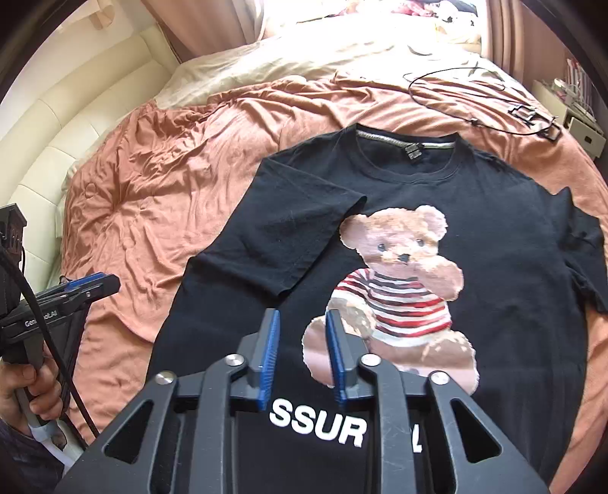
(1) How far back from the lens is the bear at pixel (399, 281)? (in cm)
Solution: 25.0 centimetres
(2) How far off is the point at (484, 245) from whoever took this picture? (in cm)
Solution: 23.8 centimetres
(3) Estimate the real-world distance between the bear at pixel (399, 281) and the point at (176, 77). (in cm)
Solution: 142.1 centimetres
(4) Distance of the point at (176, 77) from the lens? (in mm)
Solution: 878 millimetres
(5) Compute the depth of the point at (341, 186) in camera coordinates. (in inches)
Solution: 13.7 inches
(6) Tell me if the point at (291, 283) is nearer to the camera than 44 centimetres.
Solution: yes
